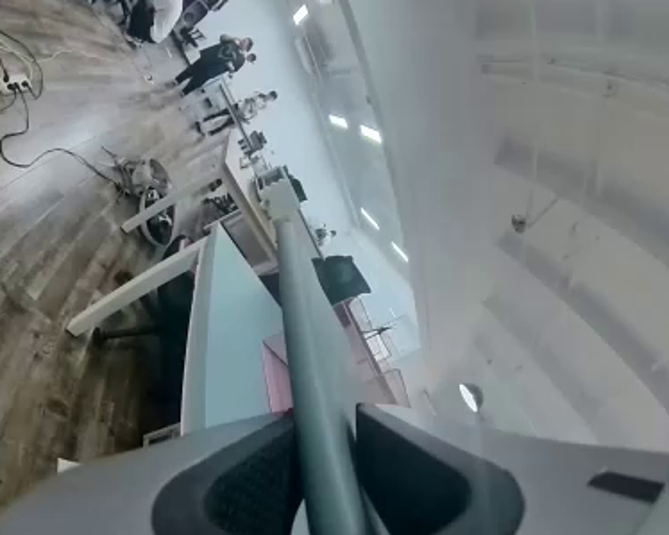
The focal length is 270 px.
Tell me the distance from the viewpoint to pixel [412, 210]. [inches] 131.6
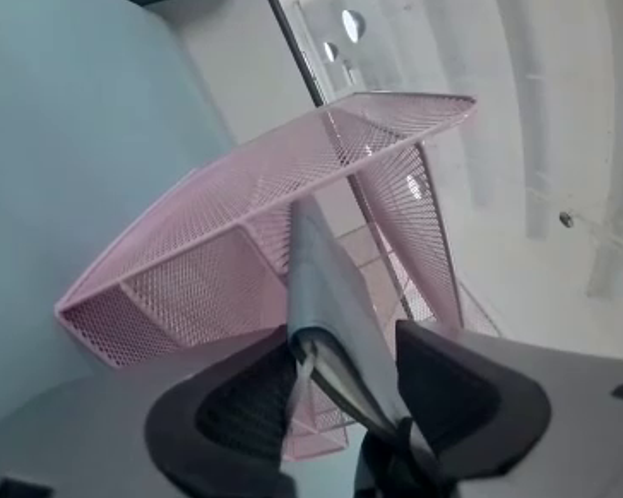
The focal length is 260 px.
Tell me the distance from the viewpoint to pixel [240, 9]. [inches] 17.1
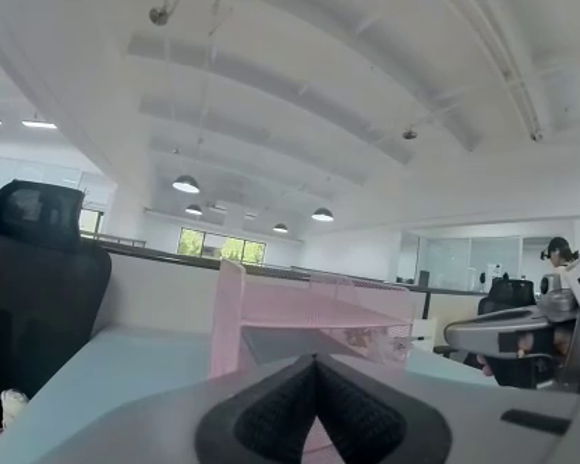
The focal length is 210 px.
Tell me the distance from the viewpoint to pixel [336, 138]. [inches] 149.6
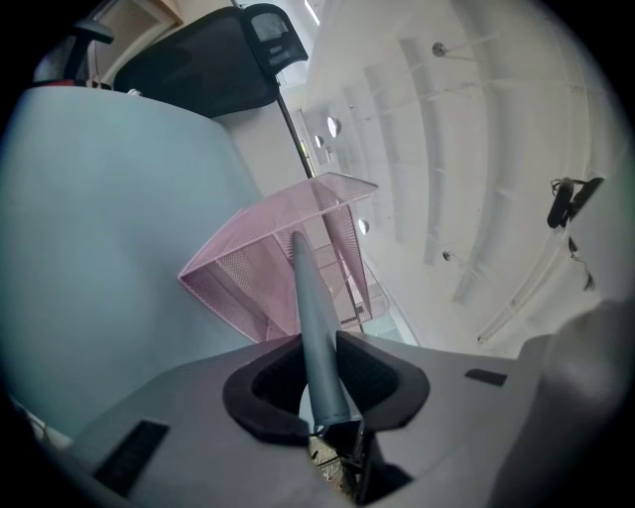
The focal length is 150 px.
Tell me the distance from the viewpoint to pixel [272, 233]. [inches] 5.9
